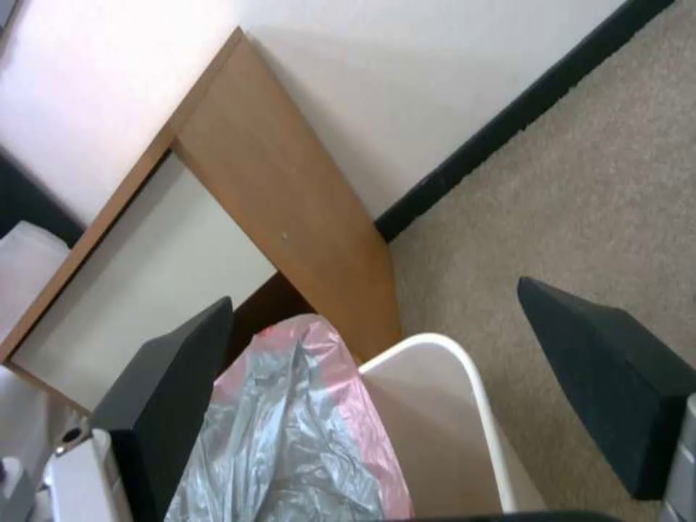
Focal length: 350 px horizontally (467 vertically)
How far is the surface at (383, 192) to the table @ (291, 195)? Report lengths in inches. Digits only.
12.8
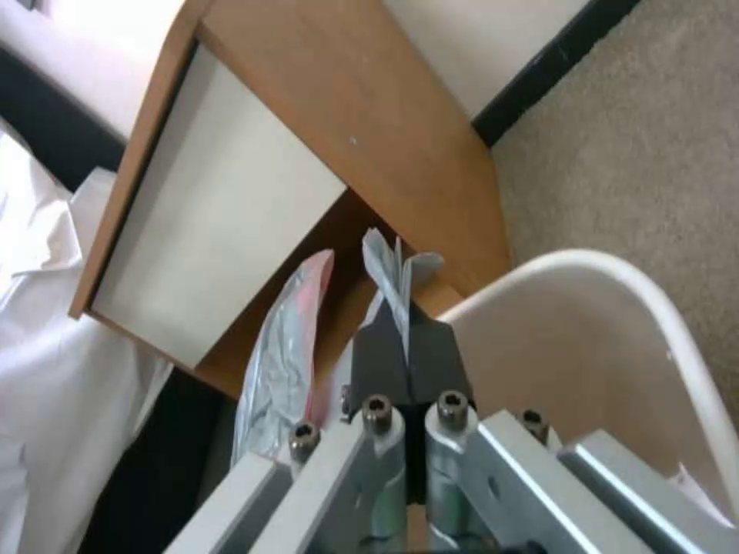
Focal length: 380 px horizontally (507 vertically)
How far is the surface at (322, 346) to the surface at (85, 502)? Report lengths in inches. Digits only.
15.5
